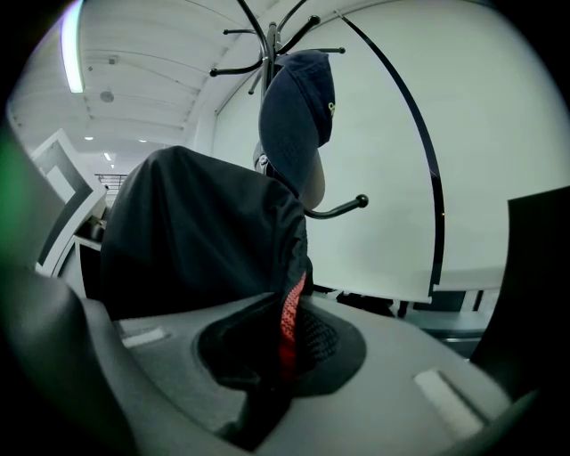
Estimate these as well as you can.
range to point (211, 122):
1.34 m.
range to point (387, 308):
0.59 m.
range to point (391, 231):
0.37 m.
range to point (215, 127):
1.38 m.
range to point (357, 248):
0.44 m.
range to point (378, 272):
0.39 m.
